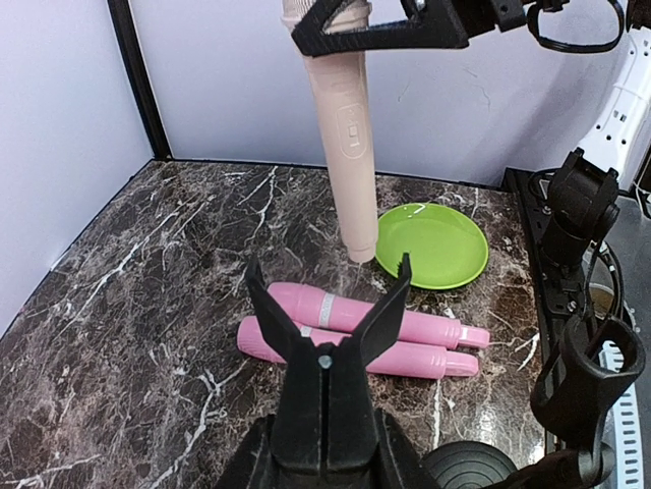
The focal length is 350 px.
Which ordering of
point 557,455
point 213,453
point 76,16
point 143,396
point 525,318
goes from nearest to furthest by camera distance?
point 213,453 < point 557,455 < point 143,396 < point 525,318 < point 76,16

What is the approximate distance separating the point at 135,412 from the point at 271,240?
0.907 ft

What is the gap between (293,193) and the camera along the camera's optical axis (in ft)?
1.776

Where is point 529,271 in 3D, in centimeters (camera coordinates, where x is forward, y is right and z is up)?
(39.2, 27.3, -3.3)

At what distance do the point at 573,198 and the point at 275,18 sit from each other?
505 mm

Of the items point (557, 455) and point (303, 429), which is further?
point (557, 455)

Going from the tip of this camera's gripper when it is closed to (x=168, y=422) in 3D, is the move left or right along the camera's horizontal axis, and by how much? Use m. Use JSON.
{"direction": "left", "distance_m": 0.151}

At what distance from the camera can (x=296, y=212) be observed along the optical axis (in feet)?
1.665

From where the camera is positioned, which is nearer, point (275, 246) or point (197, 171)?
point (275, 246)

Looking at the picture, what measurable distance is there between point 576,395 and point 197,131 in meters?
0.751

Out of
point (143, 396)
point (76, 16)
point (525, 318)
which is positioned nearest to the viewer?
point (143, 396)

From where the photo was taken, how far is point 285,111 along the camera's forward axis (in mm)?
607

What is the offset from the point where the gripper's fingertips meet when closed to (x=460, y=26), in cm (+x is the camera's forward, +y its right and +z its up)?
(2.6, 5.8, 14.6)

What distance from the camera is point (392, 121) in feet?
1.854

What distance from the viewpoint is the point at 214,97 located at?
62.3 cm

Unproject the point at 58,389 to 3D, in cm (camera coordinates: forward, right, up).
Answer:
(31.6, -31.2, -17.3)

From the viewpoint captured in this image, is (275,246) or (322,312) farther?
(275,246)

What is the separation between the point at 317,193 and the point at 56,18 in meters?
0.556

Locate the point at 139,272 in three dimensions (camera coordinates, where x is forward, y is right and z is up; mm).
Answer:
(445, -248, -37)

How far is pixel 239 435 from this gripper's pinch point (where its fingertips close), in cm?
24.1

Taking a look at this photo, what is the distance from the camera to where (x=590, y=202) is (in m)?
0.284

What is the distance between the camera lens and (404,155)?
0.603 meters

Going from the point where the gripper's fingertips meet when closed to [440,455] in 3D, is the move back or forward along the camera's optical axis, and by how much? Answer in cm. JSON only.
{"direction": "back", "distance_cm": 2.5}

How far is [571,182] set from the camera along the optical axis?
0.302 metres

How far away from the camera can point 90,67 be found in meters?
0.492

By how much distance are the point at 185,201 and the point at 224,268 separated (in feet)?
0.603

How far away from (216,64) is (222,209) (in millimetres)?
285
